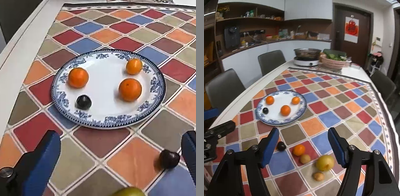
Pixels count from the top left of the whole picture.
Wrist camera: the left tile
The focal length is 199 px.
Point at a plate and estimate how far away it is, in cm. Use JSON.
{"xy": [155, 95], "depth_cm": 35.3}
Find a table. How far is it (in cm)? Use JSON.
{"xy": [17, 43], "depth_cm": 50.9}
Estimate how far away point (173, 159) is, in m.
0.248
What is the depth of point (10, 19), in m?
0.736
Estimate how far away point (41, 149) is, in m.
0.093
